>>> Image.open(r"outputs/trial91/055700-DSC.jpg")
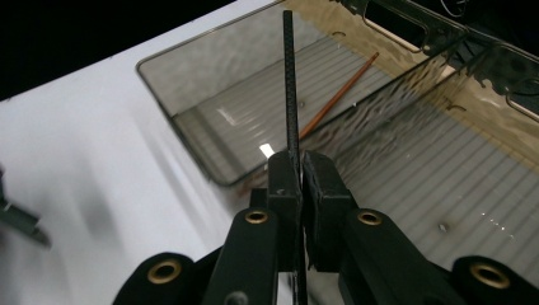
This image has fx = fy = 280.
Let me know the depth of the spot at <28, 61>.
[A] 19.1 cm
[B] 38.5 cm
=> B
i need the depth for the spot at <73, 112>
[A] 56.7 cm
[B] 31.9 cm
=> B
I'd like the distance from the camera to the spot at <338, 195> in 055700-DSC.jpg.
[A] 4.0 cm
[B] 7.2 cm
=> B
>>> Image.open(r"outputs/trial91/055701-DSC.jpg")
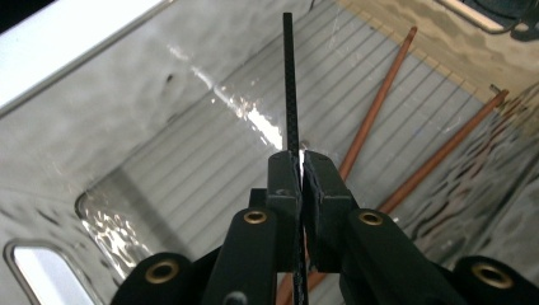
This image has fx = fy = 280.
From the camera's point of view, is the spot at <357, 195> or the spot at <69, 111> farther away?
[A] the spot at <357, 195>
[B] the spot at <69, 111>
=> A
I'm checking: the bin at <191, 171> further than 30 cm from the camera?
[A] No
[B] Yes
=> A
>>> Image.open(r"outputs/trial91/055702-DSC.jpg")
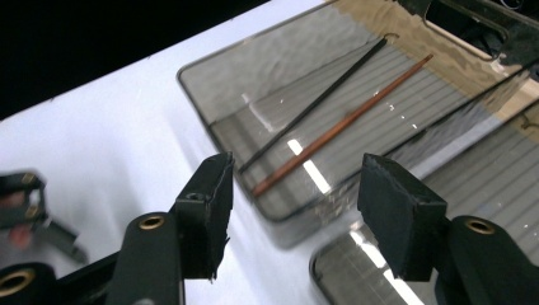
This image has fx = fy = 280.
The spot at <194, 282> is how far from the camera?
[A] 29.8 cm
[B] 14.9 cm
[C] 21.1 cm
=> C
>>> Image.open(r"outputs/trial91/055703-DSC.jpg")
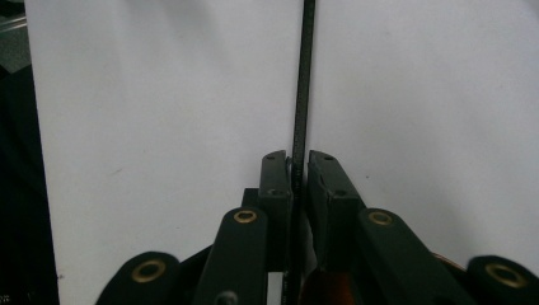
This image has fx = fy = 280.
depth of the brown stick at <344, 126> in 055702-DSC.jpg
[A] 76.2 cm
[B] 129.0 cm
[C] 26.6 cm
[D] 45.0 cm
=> C
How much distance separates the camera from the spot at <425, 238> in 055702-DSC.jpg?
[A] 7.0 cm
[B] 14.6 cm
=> A
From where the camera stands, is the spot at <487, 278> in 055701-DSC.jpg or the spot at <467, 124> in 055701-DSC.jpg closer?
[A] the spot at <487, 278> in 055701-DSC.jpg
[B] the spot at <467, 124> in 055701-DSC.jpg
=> A
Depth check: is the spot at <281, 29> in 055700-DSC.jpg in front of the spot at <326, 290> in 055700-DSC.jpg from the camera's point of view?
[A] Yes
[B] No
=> B
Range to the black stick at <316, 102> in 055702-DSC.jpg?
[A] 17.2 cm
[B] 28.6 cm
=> B
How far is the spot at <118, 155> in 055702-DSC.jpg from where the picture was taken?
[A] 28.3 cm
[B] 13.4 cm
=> A
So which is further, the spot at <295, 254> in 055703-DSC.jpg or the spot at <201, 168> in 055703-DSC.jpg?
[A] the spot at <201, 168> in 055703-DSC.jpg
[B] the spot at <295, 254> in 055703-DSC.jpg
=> A
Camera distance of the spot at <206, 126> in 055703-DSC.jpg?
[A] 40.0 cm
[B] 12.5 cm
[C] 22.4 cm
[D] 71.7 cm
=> B
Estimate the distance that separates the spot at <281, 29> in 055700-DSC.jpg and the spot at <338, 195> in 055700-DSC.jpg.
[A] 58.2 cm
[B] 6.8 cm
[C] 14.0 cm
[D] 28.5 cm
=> D
